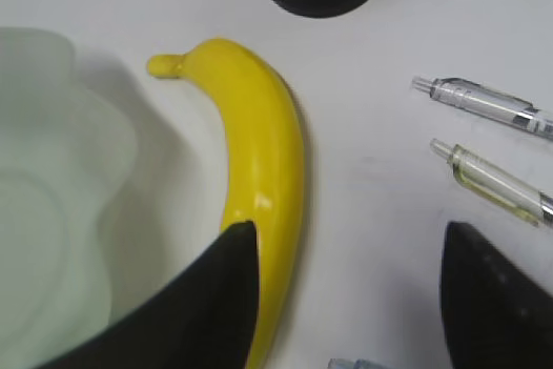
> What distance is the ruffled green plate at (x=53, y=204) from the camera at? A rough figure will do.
about 27 centimeters
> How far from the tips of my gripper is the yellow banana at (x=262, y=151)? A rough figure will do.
about 12 centimeters
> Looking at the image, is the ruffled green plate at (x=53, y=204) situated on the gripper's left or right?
left
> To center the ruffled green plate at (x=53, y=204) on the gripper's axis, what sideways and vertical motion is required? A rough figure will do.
left: 15 centimeters; down: 6 centimeters
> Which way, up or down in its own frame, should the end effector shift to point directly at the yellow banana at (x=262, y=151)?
down
